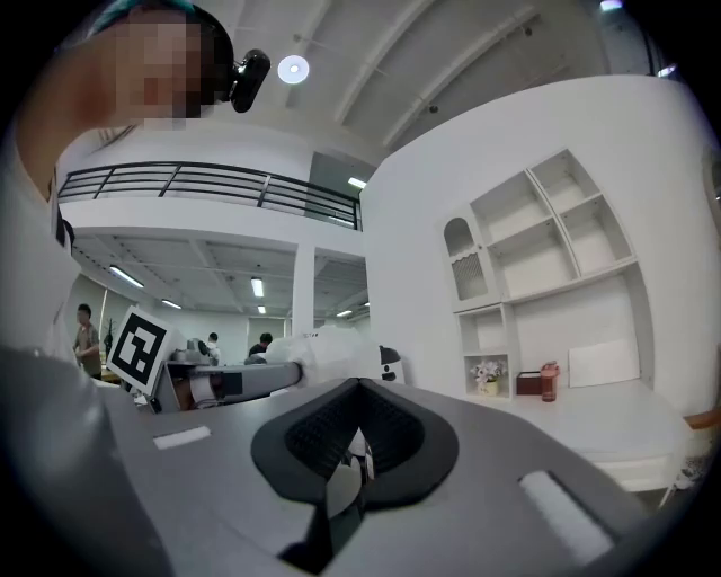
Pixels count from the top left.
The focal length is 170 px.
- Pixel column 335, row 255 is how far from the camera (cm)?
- 238.3 cm
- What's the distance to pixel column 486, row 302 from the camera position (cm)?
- 80.1 cm
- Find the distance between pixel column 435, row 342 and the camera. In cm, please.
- 133.0 cm
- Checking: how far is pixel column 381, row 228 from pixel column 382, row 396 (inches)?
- 89.0 in
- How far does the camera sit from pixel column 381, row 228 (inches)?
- 84.8 in
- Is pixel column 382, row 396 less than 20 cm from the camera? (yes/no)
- yes
